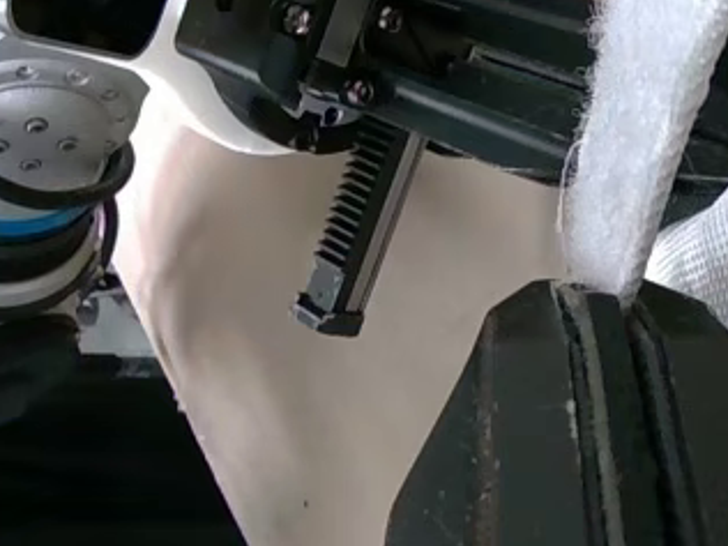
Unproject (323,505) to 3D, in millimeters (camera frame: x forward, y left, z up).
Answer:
(277, 11, -69)

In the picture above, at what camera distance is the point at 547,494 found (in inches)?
2.34

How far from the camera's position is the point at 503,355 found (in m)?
0.073

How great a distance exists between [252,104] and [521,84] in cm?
5.2

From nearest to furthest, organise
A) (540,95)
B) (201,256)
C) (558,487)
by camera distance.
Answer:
(558,487), (540,95), (201,256)

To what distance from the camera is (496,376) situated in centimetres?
7.0

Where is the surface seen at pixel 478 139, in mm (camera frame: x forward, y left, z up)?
(147, -19, 22)

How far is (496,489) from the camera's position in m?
0.061

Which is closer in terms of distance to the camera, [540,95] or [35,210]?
[540,95]

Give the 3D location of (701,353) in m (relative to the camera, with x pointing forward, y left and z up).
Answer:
(0.071, -0.027, -0.007)

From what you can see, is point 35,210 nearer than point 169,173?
Yes

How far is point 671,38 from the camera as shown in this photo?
7.8cm

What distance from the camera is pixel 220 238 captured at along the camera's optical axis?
336 mm

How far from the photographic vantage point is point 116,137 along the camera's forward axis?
0.261 metres

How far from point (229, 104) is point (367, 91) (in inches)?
1.15

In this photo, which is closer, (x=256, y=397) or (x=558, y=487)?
(x=558, y=487)

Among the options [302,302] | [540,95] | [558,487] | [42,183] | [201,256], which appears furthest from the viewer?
[201,256]

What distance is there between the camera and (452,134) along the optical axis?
0.493 ft

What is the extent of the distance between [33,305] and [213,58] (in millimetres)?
202

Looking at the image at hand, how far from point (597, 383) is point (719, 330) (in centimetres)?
1.5

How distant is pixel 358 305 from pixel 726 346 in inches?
4.64

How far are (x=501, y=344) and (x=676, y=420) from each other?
1.6 cm

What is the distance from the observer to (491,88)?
14.5cm
